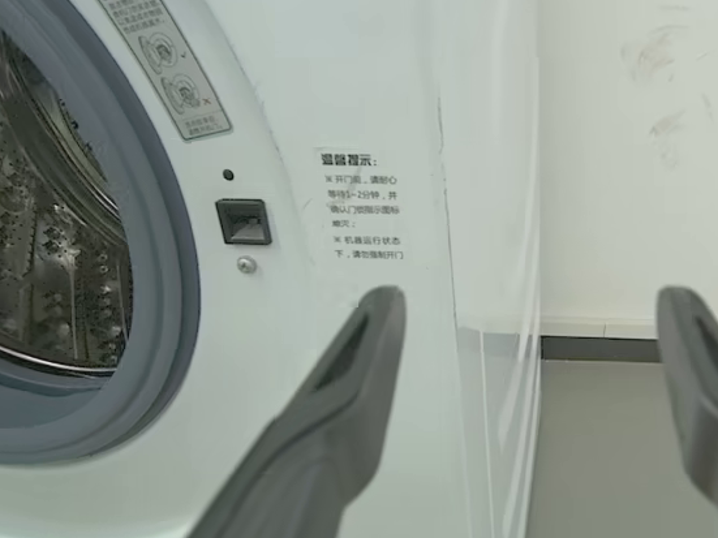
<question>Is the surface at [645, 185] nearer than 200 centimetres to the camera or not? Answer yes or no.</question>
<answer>Yes.</answer>
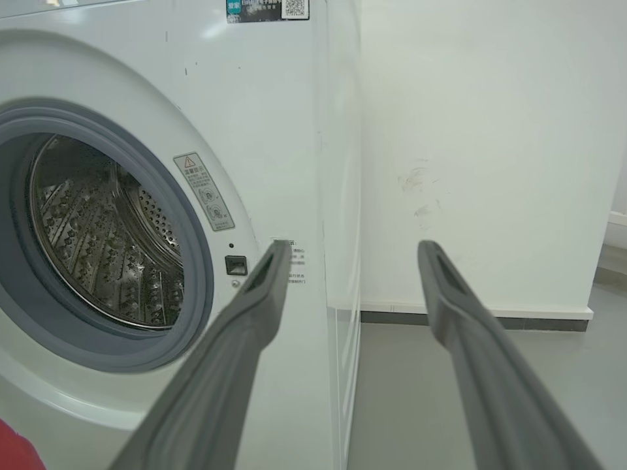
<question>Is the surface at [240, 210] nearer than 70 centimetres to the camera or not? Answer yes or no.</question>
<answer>Yes.</answer>
